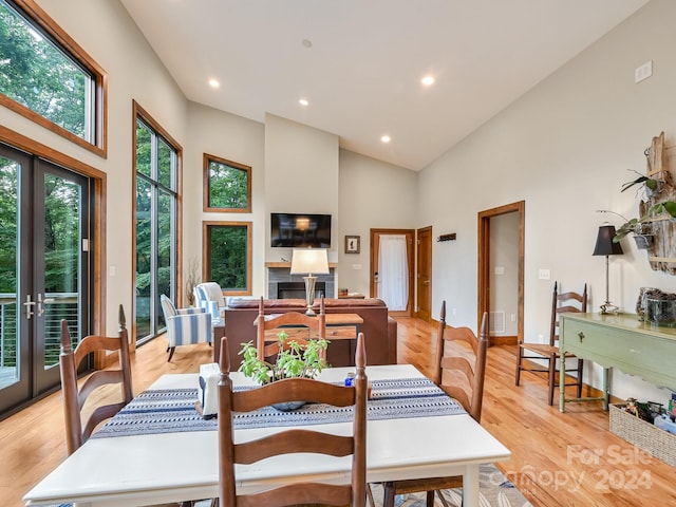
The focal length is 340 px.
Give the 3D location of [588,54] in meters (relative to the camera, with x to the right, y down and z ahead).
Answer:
(2.43, -1.93, 3.28)

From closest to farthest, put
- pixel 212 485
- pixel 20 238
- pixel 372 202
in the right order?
pixel 212 485
pixel 20 238
pixel 372 202

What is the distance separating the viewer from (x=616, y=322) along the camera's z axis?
2.55 m

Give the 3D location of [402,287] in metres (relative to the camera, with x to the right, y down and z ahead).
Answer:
(1.48, 0.78, 7.71)

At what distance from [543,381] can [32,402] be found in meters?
4.96

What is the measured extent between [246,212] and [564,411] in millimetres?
6227

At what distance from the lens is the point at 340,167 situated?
751cm

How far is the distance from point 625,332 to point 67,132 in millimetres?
5134

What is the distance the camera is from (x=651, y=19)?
8.84 feet

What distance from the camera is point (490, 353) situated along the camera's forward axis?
480 centimetres

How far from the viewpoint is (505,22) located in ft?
10.0

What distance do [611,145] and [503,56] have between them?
1389 mm

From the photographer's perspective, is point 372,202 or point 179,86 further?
point 372,202

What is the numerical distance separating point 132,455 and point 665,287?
351cm

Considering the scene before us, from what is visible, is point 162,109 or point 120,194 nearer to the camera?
point 120,194

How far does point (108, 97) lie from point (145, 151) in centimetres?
137

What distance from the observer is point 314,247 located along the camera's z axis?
6598 millimetres

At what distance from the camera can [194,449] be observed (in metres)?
1.08

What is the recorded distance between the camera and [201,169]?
23.2 ft

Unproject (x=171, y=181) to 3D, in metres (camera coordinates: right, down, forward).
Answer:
(-3.16, -1.37, 6.43)

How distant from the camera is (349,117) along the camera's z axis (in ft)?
19.2

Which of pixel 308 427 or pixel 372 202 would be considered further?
pixel 372 202

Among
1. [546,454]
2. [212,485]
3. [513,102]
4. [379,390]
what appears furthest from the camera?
[513,102]
